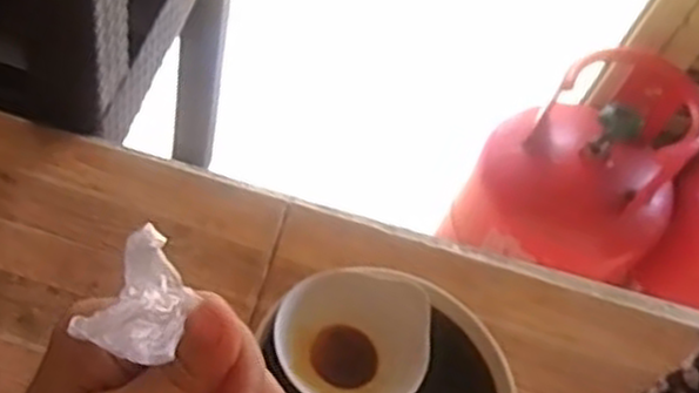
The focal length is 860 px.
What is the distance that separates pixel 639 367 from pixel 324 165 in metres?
1.479

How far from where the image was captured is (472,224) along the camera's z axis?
4.716ft

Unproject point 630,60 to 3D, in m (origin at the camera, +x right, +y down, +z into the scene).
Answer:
(0.393, -0.199, 1.348)

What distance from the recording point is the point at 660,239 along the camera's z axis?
4.634ft

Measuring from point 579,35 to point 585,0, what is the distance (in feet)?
0.420

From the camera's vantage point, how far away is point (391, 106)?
214.4 centimetres

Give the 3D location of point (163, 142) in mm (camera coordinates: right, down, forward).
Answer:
(-348, -102, 1573)

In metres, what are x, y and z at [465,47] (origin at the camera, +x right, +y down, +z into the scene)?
(0.261, -0.354, 2.114)

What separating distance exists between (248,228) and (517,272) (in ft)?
0.740

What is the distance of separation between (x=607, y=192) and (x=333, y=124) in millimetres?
893

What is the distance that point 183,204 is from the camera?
72.5 centimetres

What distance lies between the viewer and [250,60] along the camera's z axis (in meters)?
2.073

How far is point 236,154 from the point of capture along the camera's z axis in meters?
2.132

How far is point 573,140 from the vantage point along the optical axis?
1423mm

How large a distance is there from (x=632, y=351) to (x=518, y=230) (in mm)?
689

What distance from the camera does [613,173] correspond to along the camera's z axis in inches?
53.81

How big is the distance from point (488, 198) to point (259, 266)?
2.518 feet

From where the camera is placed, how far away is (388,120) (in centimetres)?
214.6
